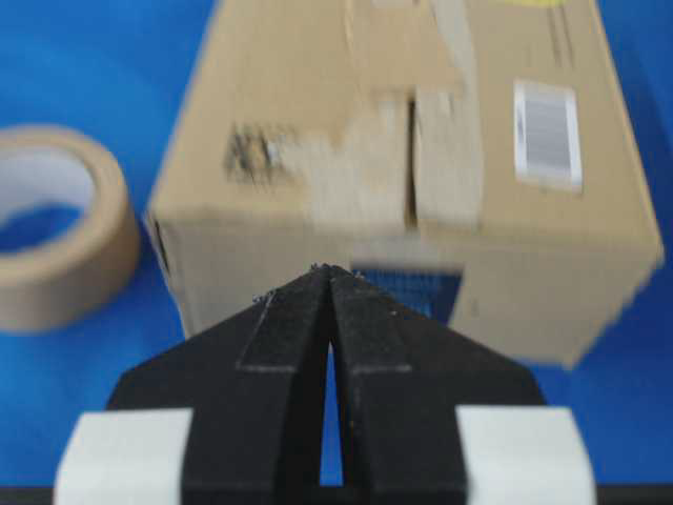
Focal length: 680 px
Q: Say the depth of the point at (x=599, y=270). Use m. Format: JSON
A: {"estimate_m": 0.296}
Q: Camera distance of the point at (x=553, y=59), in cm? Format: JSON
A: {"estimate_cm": 34.9}
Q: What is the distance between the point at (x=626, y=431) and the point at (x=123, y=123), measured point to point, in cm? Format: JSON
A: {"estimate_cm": 35.7}
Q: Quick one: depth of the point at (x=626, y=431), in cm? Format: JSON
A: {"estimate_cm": 34.9}
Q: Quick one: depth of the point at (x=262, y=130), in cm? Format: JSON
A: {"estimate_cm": 30.8}
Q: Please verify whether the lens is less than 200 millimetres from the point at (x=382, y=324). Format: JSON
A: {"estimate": true}
